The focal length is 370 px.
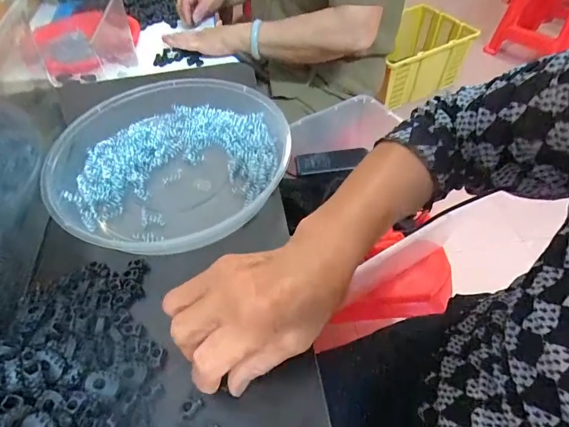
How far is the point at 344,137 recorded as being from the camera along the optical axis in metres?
0.706

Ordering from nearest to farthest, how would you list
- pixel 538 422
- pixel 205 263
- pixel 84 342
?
1. pixel 538 422
2. pixel 84 342
3. pixel 205 263

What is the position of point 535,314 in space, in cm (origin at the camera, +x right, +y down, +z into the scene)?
(15.7, 6.3, 23.3)

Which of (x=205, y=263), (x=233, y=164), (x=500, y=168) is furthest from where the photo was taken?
(x=233, y=164)

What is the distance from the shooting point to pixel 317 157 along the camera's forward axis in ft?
2.168

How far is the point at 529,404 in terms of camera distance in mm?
233

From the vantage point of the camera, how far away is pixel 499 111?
0.891ft

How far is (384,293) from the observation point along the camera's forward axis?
60.4cm

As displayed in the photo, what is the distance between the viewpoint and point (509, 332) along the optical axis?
26.5 cm

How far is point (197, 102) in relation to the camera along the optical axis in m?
0.451

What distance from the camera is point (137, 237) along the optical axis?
0.334 meters

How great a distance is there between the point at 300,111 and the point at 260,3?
0.833 ft

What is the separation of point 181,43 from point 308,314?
673 mm

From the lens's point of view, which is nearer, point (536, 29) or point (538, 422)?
point (538, 422)

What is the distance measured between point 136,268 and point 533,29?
2466 millimetres

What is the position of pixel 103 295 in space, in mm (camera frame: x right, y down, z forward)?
(-145, 65, 299)

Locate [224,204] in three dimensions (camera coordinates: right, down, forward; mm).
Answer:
(-58, -8, 361)

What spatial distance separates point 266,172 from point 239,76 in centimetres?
22.0

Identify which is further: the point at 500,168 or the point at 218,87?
the point at 218,87

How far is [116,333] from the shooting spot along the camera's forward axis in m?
0.277

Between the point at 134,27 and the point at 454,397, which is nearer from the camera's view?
the point at 454,397

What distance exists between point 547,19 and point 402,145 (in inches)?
92.02

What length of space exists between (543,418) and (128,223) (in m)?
0.347
